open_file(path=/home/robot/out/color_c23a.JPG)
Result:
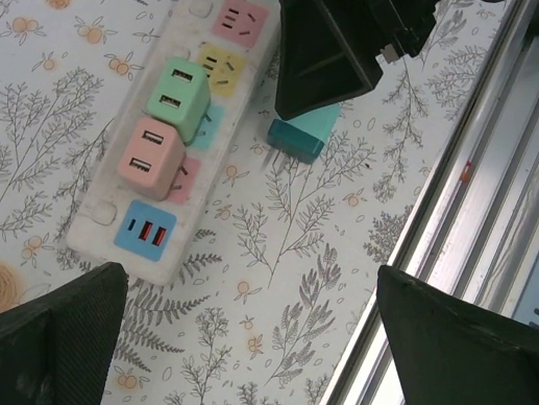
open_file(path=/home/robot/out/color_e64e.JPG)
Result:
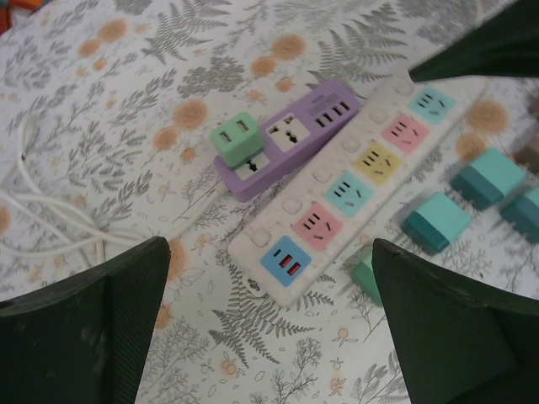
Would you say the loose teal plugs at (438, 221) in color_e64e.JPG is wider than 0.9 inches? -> yes
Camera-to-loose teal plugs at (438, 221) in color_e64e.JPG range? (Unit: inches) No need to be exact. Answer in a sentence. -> The camera is 11 inches from the loose teal plugs at (438, 221) in color_e64e.JPG.
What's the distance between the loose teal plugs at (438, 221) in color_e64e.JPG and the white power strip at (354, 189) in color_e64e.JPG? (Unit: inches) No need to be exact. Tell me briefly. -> Around 3 inches.
